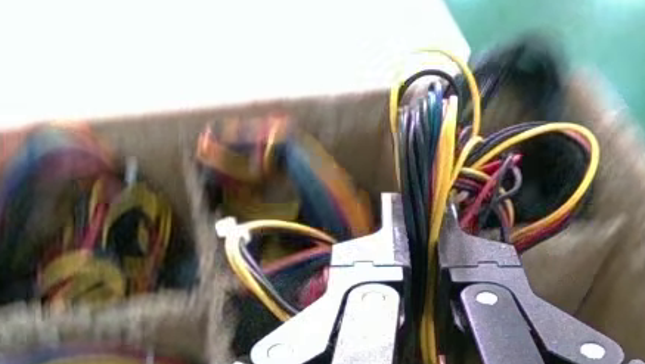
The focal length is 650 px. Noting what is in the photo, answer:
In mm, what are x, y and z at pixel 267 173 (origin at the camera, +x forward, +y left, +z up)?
(260, 21, 3)

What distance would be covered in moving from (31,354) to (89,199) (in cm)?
6.3

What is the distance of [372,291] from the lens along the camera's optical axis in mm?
114

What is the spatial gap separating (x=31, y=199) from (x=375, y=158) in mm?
146

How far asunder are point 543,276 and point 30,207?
212mm

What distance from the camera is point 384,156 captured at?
30.5 centimetres

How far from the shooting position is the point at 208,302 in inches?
9.40

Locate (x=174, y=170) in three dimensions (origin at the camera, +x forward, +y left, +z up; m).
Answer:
(0.280, 0.062, 0.005)

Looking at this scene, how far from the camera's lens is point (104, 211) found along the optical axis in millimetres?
259

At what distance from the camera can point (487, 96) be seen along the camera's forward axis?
295 millimetres

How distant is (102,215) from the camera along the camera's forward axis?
0.26 metres

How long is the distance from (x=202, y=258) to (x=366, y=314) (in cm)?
15.5

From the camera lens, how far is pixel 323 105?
0.941ft

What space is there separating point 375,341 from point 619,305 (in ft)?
0.74

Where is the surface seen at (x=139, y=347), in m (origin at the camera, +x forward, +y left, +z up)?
(0.238, 0.066, -0.060)

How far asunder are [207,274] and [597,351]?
0.17 metres

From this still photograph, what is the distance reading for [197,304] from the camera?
9.37 inches

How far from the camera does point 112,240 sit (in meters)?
0.26
